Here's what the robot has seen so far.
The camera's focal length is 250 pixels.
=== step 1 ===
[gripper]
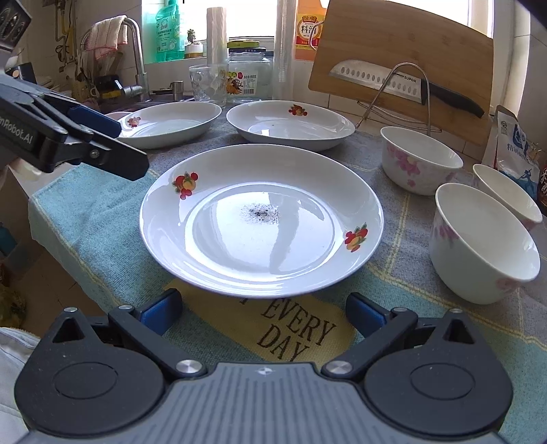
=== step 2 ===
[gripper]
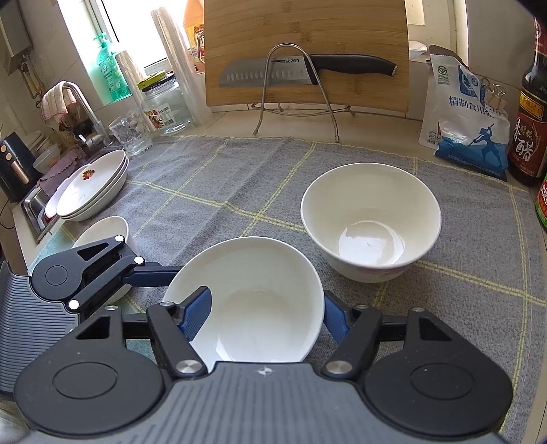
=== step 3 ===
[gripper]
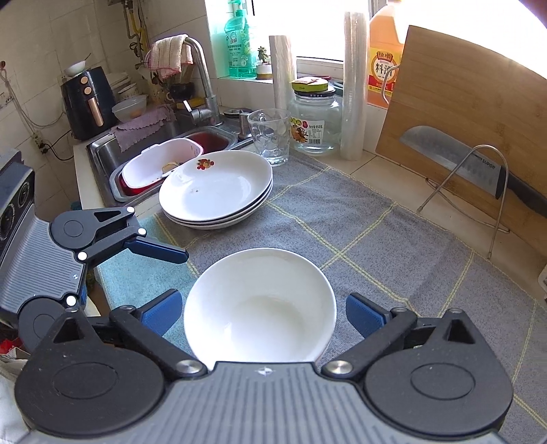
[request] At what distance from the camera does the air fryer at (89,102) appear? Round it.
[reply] 74 centimetres
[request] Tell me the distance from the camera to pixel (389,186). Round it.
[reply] 41 centimetres
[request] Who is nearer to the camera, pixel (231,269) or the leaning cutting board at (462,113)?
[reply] pixel (231,269)
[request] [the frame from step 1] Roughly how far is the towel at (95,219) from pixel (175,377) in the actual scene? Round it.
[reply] 21 centimetres
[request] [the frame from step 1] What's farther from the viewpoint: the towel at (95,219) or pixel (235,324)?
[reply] the towel at (95,219)
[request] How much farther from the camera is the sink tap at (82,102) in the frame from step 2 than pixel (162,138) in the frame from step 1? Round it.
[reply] 28 centimetres
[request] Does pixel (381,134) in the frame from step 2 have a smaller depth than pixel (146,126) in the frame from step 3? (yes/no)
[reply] yes
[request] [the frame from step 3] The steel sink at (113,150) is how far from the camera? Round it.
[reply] 83 centimetres
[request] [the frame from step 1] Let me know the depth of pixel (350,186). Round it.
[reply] 21 centimetres
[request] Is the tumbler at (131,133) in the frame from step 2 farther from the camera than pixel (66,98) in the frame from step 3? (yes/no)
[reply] no
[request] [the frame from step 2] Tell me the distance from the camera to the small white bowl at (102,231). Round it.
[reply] 29 centimetres
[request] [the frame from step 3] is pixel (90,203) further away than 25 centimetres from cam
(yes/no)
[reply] yes
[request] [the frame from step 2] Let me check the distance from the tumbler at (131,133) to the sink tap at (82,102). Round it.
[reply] 37 centimetres
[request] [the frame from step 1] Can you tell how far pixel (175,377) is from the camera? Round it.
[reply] 5 centimetres
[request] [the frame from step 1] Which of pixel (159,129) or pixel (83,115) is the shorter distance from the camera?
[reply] pixel (83,115)
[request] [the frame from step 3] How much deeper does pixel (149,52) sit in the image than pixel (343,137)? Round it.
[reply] 8 centimetres
